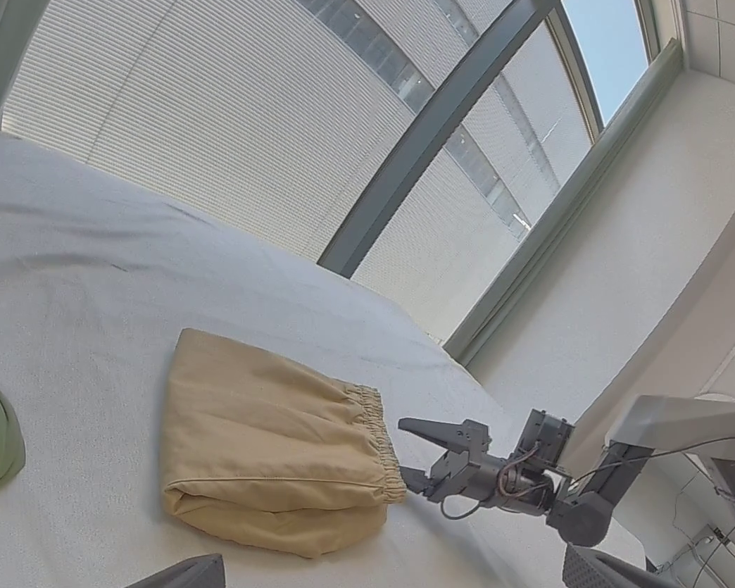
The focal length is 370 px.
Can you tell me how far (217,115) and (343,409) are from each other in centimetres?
107.1

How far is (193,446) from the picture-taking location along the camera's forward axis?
0.239m

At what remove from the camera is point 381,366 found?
2.642ft

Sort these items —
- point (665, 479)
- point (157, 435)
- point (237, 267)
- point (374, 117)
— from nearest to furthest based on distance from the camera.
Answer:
point (157, 435) → point (237, 267) → point (374, 117) → point (665, 479)

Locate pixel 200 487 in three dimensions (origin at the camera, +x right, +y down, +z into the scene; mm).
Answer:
(-115, 125, 211)

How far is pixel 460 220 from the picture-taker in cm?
183.3

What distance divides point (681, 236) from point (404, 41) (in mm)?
1726

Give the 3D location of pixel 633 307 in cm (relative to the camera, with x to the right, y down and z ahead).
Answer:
(143.7, 1.3, 171.6)

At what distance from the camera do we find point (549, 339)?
76.06 inches

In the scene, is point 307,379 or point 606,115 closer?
point 307,379

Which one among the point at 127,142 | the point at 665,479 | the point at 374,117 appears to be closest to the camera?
the point at 127,142

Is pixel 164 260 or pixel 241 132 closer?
pixel 164 260

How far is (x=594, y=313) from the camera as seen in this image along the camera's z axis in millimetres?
1829

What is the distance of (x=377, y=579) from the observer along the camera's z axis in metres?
0.263

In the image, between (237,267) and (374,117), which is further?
(374,117)

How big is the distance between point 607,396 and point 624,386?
20.2 centimetres

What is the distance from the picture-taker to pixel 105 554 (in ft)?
0.530

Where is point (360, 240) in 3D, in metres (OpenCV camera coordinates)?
(-0.028, -0.220, 1.520)

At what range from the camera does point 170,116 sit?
100.1 cm

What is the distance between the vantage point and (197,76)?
38.91 inches

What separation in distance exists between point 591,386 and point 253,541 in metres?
2.013

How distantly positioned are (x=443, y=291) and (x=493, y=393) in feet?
2.223

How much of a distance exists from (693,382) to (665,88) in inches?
76.81
